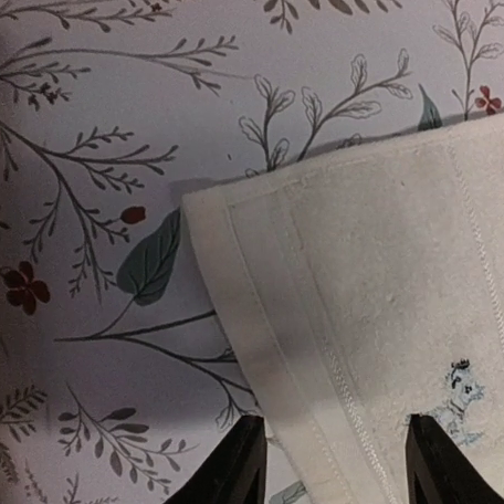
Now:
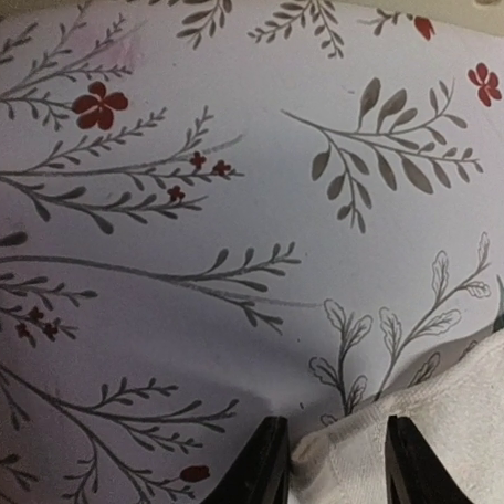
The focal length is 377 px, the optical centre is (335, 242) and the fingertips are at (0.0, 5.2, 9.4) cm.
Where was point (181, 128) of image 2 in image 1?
out of view
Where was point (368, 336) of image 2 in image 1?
[291, 107]
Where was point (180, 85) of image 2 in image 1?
out of view
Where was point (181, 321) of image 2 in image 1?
[146, 84]
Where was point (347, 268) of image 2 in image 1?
[275, 55]
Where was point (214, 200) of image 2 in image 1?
[181, 10]
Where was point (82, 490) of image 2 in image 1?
[40, 234]
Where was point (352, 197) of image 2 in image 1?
[282, 11]
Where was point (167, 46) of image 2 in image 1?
out of view
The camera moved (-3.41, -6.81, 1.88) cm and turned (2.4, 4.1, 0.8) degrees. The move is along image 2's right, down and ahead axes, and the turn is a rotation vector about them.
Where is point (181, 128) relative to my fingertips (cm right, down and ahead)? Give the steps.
In image 1: out of view, so can't triangulate
Depth by eye ~ 8.9 cm
Right of the camera ~ -4.0 cm
Down from the camera ~ -2.9 cm
From the fingertips = (right, down, depth) - fingertips = (-4.0, -2.9, 8.9) - (0.0, 5.2, 9.4) = (-4.0, -8.1, -0.5) cm
Between the fingers? no
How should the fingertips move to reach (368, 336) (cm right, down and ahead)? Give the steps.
In image 1: (291, 107)
Lens distortion: small
With the camera's turn undone = (291, 107) rotated by (-2.4, -4.1, -0.8) degrees = (262, 124)
Shift in y = 124 - 336 = -212 px
Pixels from centre = 124 - 242 = -118 px
Depth = (focal length * move down - pixels from centre * move ahead) / shift = (377 * (-6.81) - (-118) * 1.88) / (-212) = (-2567.37 - (-221.84)) / (-212) = -2345.53 / (-212) = 11.1 cm
Right of the camera = (x - centre x) * depth / focal length = (368 - 335) * 11.1 / 377 = 1.0 cm
Down from the camera = (y - centre y) * depth / focal length = (336 - 242) * 11.1 / 377 = 2.8 cm
From the fingertips = (right, down, depth) - fingertips = (1.0, 2.8, 11.1) - (0.0, 5.2, 9.4) = (1.0, -2.4, 1.7) cm
Between the fingers? no
